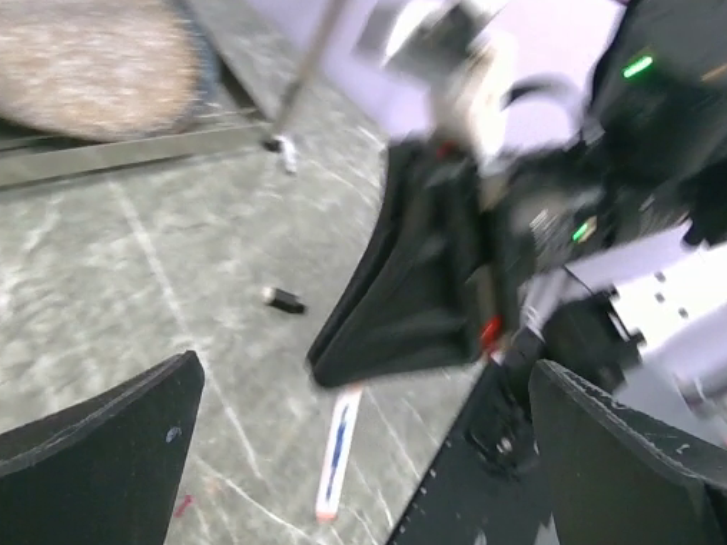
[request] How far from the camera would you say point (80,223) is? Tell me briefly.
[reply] The distance between the lens and point (80,223) is 17.7 inches.
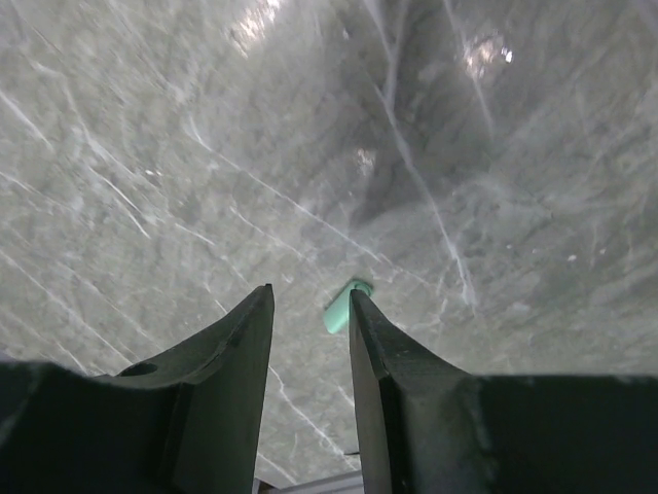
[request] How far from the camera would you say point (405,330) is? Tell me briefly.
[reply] The distance between the lens and point (405,330) is 8.4 inches.
